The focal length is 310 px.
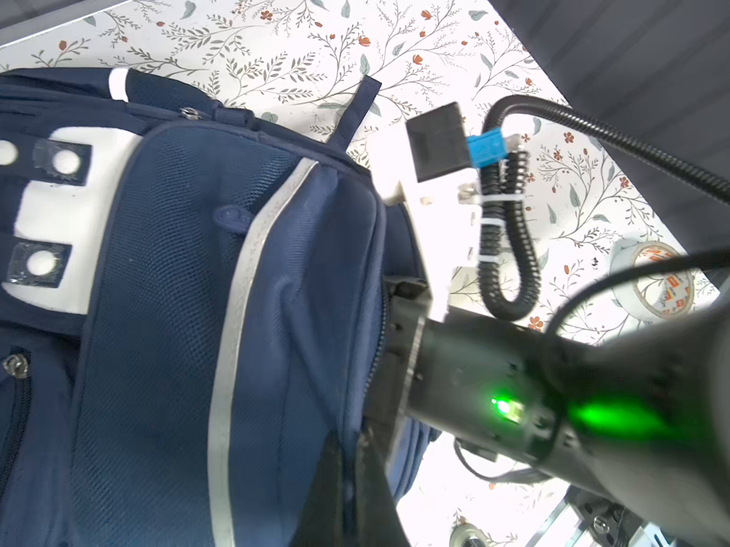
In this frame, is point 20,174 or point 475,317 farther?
point 20,174

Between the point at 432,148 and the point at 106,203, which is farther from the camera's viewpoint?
the point at 106,203

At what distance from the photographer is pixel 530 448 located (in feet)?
0.424

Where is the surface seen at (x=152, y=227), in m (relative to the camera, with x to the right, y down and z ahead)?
(-0.126, -0.026, 0.174)

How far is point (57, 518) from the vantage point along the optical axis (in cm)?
15.2

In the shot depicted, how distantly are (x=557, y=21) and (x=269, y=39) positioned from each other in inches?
16.81

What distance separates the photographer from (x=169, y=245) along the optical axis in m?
0.172

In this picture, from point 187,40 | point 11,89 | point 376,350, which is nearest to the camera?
point 376,350

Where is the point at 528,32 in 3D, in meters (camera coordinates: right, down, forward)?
(0.264, -0.367, 0.517)

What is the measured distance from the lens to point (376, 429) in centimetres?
11.8

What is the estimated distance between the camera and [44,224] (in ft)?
0.599

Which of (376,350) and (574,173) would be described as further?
(574,173)

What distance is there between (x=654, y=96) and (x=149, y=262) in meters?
0.620

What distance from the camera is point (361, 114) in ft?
1.228

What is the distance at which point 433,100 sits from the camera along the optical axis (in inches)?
16.12

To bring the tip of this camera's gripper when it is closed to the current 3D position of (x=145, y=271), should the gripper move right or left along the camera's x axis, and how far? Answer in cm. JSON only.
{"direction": "left", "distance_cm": 11.8}

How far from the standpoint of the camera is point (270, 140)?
0.689 feet

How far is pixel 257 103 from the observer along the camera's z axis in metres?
0.354

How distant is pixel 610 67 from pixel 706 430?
571 millimetres

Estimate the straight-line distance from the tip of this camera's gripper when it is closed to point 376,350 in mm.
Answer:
46

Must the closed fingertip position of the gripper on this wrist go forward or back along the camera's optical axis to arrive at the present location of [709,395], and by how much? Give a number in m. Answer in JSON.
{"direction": "back", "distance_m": 0.027}

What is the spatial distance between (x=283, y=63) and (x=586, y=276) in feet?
1.485

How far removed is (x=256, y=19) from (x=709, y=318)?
0.482 meters

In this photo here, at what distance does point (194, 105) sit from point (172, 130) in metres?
0.067

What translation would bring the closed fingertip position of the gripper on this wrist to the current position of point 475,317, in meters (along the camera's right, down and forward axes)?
(0.058, -0.031, 0.053)

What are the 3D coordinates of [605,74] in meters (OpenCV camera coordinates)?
(0.347, -0.271, 0.469)

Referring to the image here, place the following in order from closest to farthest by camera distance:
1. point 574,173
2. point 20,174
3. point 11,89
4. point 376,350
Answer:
point 376,350 < point 20,174 < point 11,89 < point 574,173
